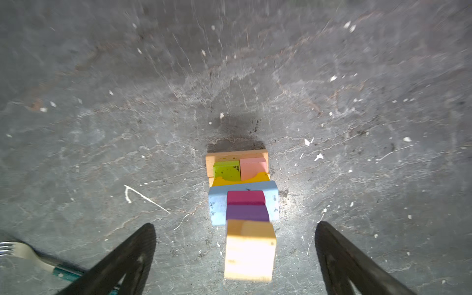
**The pink block seen at column 254, row 165 won't move. To reach it, does the yellow block seen at column 251, row 241 go up or down in the image?
(A) down (B) up**
B

**If the fingers spread to 6 cm, is the yellow block seen at column 251, row 241 narrow enough for them?
(A) Yes (B) No**
A

**Seen from the camera, does the pink block seen at column 254, row 165 appear farther or closer than the yellow block seen at column 251, row 241?
(A) closer (B) farther**
B

**What 3D move in camera directions (left/right, up/down, forward/back) takes the pink block seen at column 254, row 165 to the position of the purple block seen at column 243, row 212?
(A) left: 1.5 cm, then down: 2.2 cm, then back: 6.5 cm (B) left: 1.5 cm, then up: 2.2 cm, then back: 6.5 cm**
A

